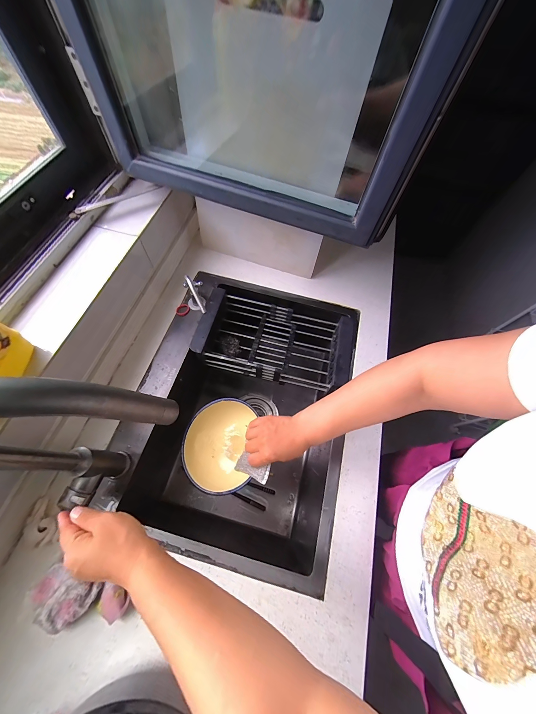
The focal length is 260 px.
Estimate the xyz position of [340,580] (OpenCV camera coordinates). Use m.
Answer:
(0.123, 0.380, 0.435)

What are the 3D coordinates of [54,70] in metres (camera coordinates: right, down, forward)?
(-0.396, -0.531, 0.475)

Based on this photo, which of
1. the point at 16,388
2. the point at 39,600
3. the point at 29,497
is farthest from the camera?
the point at 29,497

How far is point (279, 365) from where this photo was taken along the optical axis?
2.266 ft

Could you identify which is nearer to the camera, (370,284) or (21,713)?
(21,713)

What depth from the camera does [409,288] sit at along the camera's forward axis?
173.9 cm

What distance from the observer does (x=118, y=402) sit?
18.2 cm

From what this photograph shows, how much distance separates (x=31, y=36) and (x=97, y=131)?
0.145 m

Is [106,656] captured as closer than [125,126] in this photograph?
Yes

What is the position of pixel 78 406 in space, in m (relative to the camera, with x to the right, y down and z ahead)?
(-0.118, 0.031, 0.161)

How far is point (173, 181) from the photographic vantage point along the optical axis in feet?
1.754

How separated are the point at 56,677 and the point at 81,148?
96.2 centimetres

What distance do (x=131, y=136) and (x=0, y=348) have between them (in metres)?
0.464

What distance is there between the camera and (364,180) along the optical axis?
86.5cm

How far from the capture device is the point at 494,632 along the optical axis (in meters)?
0.173

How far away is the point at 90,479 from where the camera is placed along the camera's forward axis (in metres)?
0.405

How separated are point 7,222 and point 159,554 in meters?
0.615

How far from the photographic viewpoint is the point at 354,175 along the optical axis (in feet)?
2.876

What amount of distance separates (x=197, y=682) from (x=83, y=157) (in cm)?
89.0

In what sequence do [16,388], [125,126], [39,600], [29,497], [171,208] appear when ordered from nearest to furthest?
[16,388] < [39,600] < [29,497] < [125,126] < [171,208]

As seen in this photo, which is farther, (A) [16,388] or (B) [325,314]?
(B) [325,314]

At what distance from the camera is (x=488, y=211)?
4.247ft

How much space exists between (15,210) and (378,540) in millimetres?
1123
